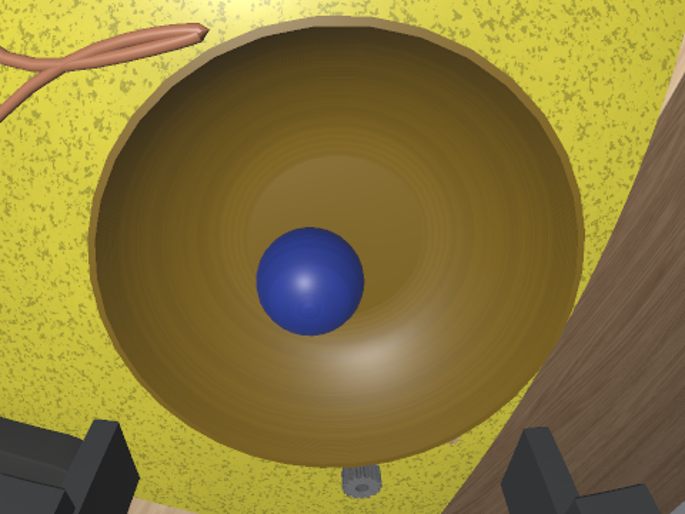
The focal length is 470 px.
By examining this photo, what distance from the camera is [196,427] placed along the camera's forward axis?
18.3 centimetres

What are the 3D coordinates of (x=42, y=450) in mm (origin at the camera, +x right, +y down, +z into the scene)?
(-189, 123, 236)

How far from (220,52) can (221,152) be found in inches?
2.12

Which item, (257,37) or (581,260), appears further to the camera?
(581,260)

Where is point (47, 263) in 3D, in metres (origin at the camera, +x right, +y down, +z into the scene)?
(-0.147, 0.003, 0.202)

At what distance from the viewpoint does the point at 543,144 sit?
5.63 inches

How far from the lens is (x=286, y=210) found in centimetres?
19.4

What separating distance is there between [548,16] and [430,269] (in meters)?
0.123

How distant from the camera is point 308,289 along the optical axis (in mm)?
163

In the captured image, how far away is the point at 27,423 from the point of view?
251mm

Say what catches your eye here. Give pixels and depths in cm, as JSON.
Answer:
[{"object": "gear", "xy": [361, 481], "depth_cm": 25.8}, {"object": "ball", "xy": [310, 281], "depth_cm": 16.3}, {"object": "bowl", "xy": [367, 172], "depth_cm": 18.8}]

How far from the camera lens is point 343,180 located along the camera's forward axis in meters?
0.189

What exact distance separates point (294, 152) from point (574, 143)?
12.5cm

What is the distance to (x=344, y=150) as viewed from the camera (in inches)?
7.23

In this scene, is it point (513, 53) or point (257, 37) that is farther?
point (513, 53)

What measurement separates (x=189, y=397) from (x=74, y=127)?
0.420 feet

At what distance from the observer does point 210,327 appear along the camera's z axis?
200 millimetres
